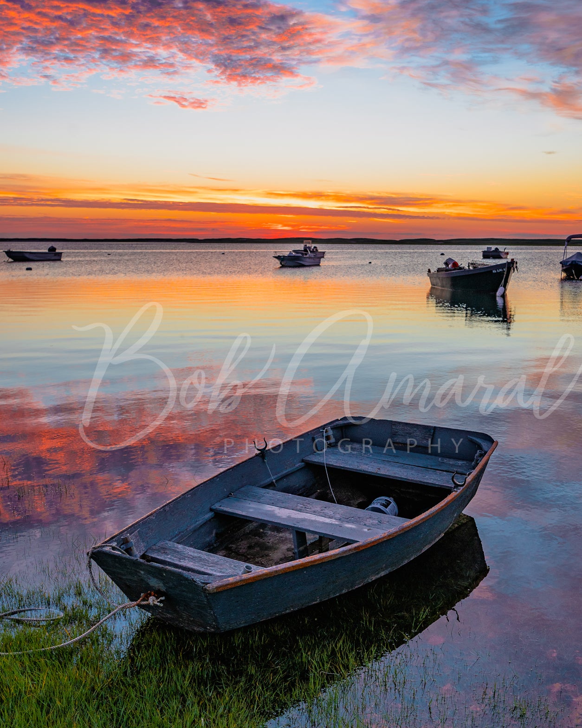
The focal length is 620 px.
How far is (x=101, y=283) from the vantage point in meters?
51.8

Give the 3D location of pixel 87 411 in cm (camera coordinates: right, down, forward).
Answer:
(-430, 101, 1326)

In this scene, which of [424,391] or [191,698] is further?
[424,391]

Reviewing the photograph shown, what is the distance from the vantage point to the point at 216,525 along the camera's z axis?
6779 millimetres

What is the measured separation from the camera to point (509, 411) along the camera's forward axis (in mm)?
13465

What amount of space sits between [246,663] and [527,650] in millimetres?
2536

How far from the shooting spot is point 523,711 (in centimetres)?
482

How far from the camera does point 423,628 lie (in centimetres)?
597

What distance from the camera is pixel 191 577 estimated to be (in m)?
4.82

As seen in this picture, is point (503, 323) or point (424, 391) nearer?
point (424, 391)

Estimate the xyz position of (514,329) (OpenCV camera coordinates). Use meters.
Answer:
(9.74, -1.49, 26.83)

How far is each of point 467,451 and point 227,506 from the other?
3697mm

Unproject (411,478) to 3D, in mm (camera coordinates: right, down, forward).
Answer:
(1535, 1452, 7836)

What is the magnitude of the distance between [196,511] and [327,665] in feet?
6.85

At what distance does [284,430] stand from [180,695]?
7.39 meters

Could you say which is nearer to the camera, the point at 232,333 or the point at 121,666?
the point at 121,666

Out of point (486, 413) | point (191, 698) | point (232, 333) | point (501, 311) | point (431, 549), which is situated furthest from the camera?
point (501, 311)

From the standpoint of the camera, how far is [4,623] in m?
5.81

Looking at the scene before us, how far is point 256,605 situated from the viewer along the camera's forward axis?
520cm

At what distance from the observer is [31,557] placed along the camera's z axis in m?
7.09

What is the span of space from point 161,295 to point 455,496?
1433 inches

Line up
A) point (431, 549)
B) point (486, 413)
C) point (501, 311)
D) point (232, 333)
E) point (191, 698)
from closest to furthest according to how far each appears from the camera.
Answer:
1. point (191, 698)
2. point (431, 549)
3. point (486, 413)
4. point (232, 333)
5. point (501, 311)

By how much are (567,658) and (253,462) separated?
153 inches
